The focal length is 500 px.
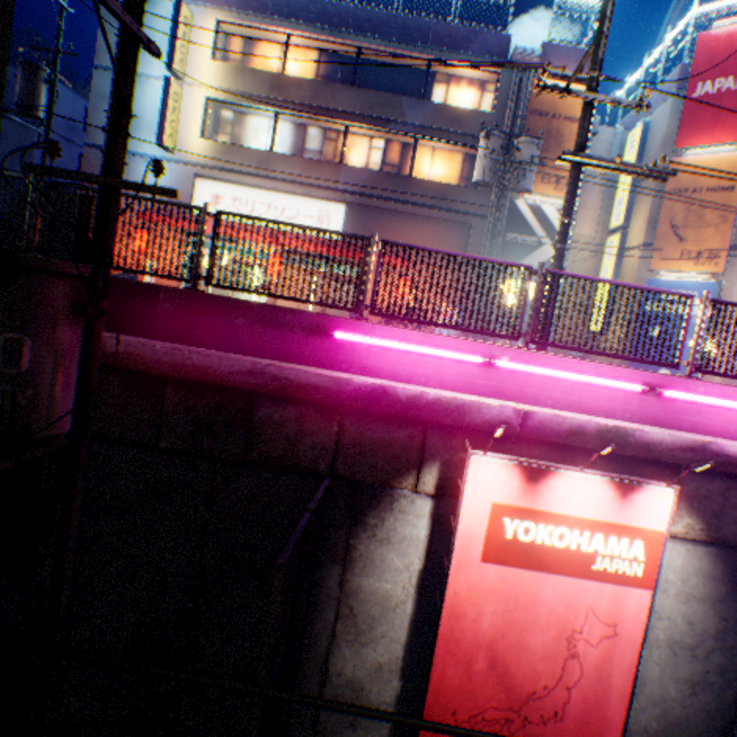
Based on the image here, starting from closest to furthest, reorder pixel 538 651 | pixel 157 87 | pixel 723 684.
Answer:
pixel 538 651, pixel 723 684, pixel 157 87

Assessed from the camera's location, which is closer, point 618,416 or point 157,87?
point 618,416

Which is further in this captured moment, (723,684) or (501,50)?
(501,50)

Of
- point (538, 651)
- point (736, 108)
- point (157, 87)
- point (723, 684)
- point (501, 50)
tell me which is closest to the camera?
point (538, 651)

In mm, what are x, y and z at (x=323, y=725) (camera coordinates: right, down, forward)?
(-617, 5184, 7473)

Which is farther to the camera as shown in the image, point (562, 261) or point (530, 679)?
point (562, 261)

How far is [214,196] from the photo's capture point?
2078 cm

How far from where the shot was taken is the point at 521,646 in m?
6.40

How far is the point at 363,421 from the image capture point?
6.97m

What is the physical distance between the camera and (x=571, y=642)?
6.34 meters

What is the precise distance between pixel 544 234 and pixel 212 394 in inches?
638

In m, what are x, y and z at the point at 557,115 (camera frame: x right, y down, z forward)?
(7.40, -9.88, 18.80)

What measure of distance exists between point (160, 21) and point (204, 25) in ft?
5.59

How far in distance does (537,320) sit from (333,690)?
620 centimetres

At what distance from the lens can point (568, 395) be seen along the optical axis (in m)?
7.03

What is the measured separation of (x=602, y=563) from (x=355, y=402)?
151 inches

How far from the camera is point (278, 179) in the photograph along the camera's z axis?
20.3m

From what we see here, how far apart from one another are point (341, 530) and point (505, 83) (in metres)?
18.9

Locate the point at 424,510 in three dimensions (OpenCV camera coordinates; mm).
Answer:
(805, 1997, 7045)

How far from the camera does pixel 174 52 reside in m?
19.3

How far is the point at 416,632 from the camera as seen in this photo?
23.7 feet

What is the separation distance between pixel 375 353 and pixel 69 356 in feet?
12.1

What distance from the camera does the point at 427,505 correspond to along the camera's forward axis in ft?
23.1
